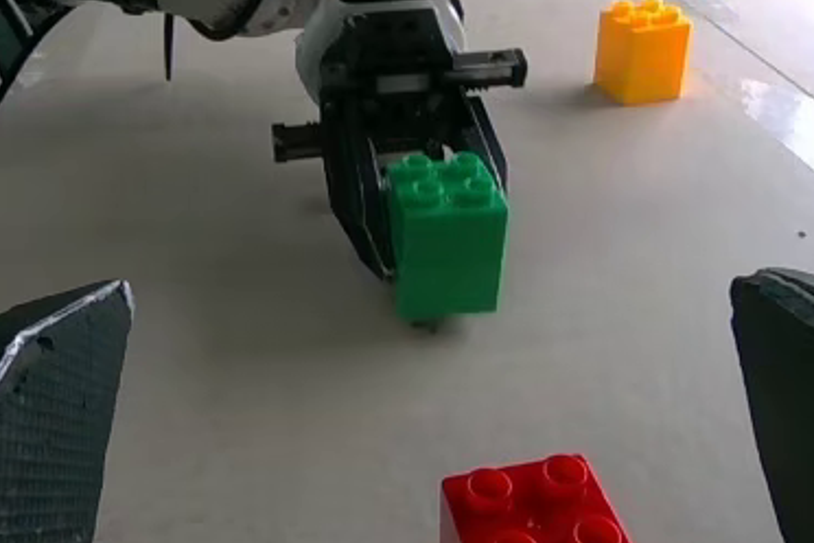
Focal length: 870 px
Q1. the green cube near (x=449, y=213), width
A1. Around 3.2 centimeters, I'd say.

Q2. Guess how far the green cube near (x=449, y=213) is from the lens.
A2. It's about 24.3 centimeters away.

